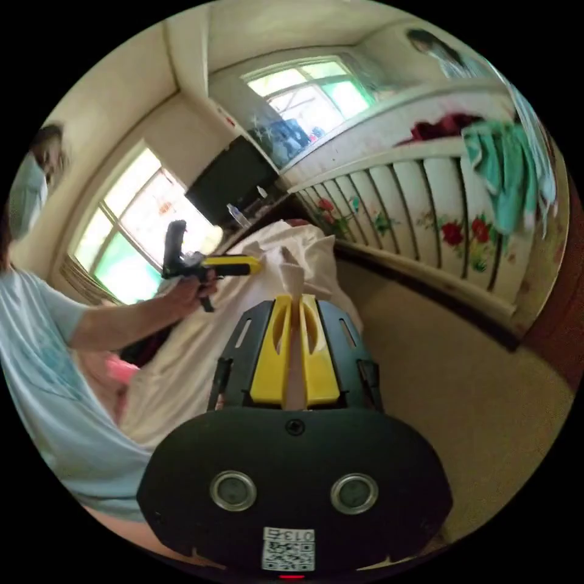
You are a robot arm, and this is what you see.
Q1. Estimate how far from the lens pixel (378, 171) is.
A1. 50.0 cm

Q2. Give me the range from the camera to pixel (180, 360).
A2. 42.3 cm

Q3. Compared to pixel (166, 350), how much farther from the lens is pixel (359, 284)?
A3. 75.2 cm

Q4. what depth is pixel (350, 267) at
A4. 153.3 cm

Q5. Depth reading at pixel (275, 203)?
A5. 128.8 cm

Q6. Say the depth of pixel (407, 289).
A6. 100.5 cm

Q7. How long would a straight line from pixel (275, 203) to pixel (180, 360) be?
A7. 130.7 cm

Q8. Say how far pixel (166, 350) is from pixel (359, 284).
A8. 135.3 cm

